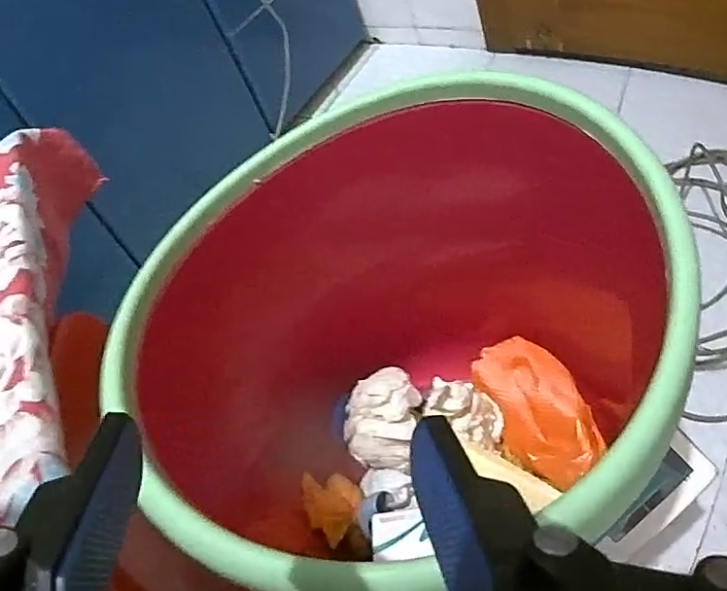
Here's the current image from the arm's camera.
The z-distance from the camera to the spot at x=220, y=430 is 311 millimeters.
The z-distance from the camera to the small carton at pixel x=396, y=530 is 374 millimeters.
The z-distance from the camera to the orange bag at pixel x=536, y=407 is 382 millimeters.
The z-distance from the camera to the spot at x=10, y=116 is 678 millimeters.
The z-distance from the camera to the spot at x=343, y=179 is 329 millimeters.
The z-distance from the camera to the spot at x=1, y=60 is 641 millimeters.
